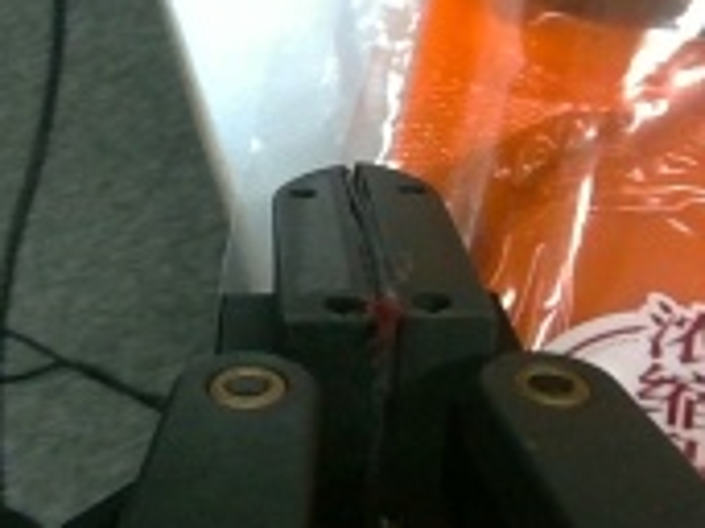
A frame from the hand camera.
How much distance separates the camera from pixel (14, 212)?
Approximately 82.6 cm.
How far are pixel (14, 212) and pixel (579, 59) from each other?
I get 79.1 cm.
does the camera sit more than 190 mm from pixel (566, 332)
no
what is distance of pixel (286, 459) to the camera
About 6.4 cm from the camera.
